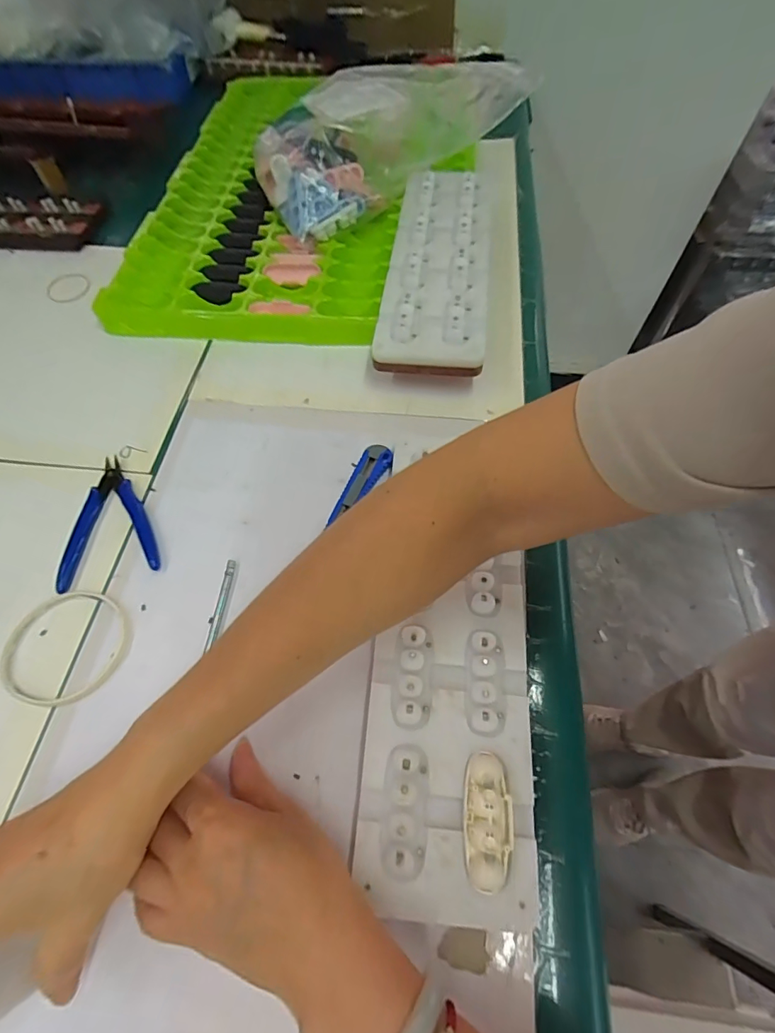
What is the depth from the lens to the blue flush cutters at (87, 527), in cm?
37.2
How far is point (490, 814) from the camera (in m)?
0.242
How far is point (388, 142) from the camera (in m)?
0.495
